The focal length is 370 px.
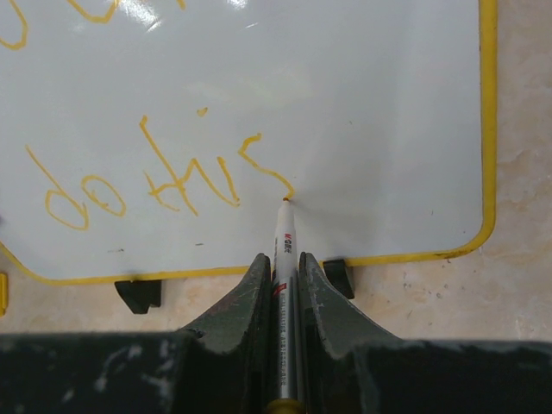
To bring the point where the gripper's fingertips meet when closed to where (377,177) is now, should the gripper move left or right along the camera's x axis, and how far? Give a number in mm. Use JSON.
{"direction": "right", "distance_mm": 45}

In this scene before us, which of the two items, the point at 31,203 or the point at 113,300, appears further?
the point at 113,300

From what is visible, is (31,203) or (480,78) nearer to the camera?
(480,78)

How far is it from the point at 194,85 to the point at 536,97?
22.8 centimetres

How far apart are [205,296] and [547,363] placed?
272 millimetres

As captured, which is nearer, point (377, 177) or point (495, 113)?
point (495, 113)

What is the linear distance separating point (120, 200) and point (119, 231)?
1.11 inches

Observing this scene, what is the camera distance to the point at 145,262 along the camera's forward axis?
10.63 inches

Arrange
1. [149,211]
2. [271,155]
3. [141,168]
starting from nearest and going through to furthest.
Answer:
[271,155] < [141,168] < [149,211]

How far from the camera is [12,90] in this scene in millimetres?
207

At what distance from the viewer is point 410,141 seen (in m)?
0.167

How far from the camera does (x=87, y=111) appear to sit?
0.203 m

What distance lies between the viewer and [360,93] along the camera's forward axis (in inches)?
6.30

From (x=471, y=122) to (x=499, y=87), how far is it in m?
0.135

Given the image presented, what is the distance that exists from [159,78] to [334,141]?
0.290ft

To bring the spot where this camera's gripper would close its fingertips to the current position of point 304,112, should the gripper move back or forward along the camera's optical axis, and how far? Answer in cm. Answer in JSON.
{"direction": "forward", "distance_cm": 2.3}

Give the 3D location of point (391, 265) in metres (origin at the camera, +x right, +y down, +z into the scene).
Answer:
(0.078, 0.039, 0.246)

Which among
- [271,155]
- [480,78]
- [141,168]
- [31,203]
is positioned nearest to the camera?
[480,78]

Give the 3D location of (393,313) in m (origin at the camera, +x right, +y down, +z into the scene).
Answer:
(0.077, 0.069, 0.238)

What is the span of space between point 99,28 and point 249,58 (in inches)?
2.79

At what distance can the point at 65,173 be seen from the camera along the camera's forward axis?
0.774 ft

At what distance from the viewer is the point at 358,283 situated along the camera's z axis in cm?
25.0

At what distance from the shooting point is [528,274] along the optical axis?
8.53 inches

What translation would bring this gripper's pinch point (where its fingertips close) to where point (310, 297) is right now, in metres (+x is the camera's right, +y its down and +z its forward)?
(0.004, 0.002, -0.052)

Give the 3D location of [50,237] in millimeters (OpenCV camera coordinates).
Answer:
(-163, 22, 279)

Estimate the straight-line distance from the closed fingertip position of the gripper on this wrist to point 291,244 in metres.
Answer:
0.007

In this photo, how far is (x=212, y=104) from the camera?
182 mm
